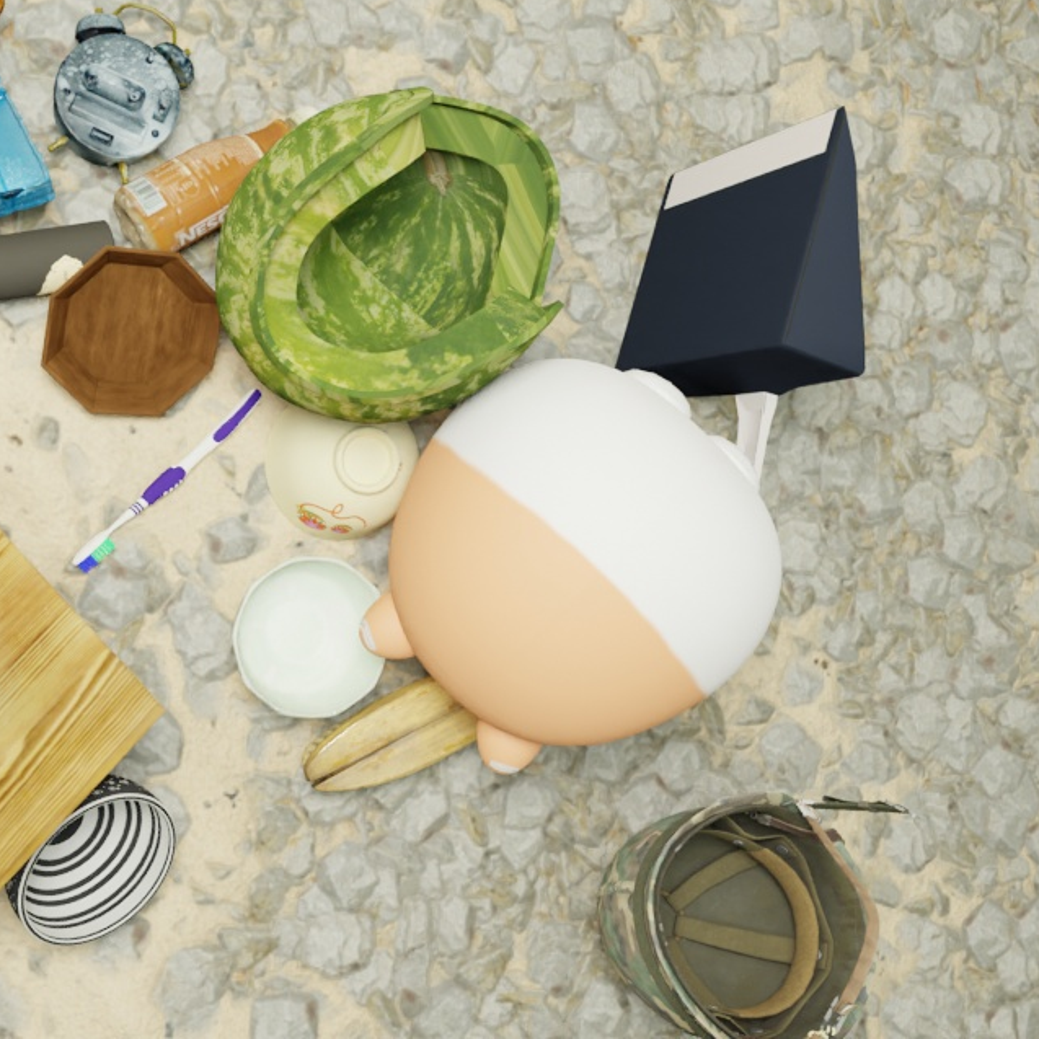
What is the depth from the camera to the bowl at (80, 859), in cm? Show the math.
Edge pixels: (158, 800), (31, 933)
Real size parallel to the image plane ≈ 12.8 cm
Size in pixels = sqrt((158 - 31)^2 + (933 - 800)^2) = 184 px
Focal length ≈ 1500 px
Distance = focal length * real size / size in pixels = 1500 * 12.8 / 184 = 104.3 cm
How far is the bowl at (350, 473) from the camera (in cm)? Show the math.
Edge pixels: (265, 455), (419, 455)
Real size parallel to the image plane ≈ 11.4 cm
Size in pixels = 419 - 265 = 154 px
Distance = focal length * real size / size in pixels = 1500 * 11.4 / 154 = 111.0 cm
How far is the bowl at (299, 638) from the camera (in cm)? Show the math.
Edge pixels: (308, 557), (308, 719)
Real size parallel to the image plane ≈ 11.8 cm
Size in pixels = 719 - 557 = 162 px
Distance = focal length * real size / size in pixels = 1500 * 11.8 / 162 = 109.3 cm
